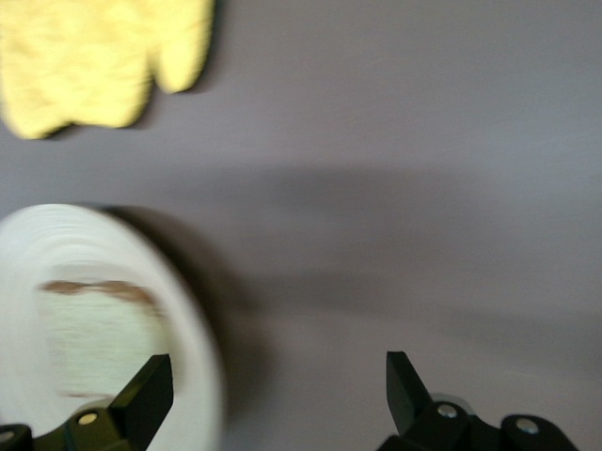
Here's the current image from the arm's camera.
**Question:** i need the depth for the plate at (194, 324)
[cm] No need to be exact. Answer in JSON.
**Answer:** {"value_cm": 30}

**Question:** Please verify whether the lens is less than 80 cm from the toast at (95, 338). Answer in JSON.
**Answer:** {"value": true}

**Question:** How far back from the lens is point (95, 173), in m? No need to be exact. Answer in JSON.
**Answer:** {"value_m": 0.34}

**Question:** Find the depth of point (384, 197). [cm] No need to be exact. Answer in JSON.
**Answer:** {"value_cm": 25}

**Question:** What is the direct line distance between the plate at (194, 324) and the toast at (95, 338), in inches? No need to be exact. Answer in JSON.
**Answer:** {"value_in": 5}

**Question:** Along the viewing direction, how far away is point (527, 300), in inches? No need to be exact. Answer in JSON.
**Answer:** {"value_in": 9}

